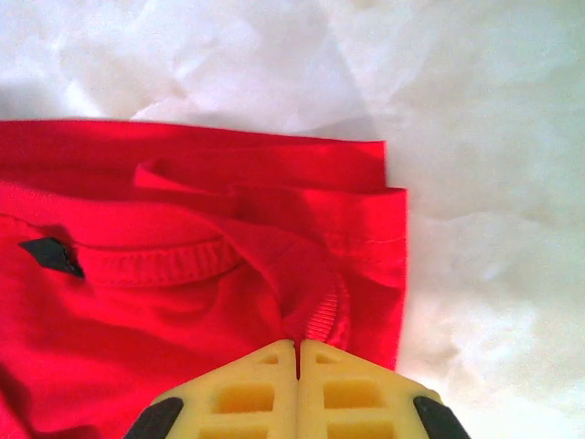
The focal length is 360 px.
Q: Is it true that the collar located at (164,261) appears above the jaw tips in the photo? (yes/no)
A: Yes.
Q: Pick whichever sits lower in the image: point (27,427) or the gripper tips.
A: Point (27,427).
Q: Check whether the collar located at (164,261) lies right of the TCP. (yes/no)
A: No.
